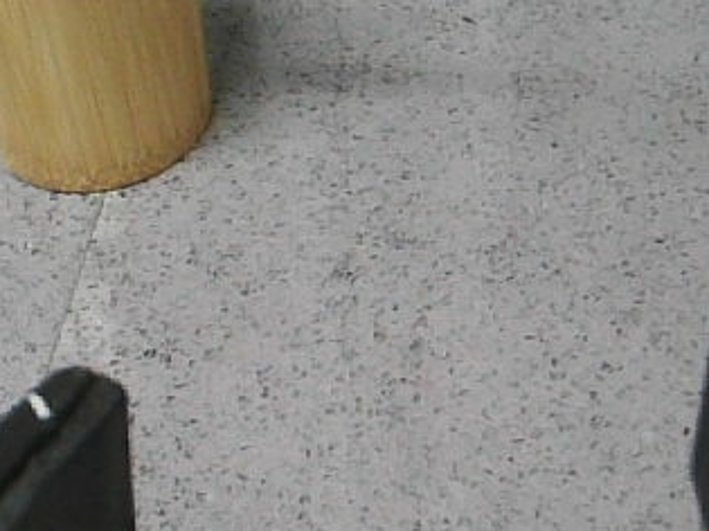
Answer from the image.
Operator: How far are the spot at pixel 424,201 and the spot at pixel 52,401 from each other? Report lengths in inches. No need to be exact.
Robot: The distance is about 11 in.
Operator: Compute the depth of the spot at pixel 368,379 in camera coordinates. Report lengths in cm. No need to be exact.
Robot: That's 33 cm.
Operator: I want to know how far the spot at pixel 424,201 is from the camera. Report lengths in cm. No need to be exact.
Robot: Approximately 38 cm.
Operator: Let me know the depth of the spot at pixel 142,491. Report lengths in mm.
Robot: 315 mm from the camera.
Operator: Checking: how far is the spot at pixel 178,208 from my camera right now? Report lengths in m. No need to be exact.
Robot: The camera is 0.38 m from the spot at pixel 178,208.
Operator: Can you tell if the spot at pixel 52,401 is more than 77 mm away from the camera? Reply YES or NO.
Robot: YES
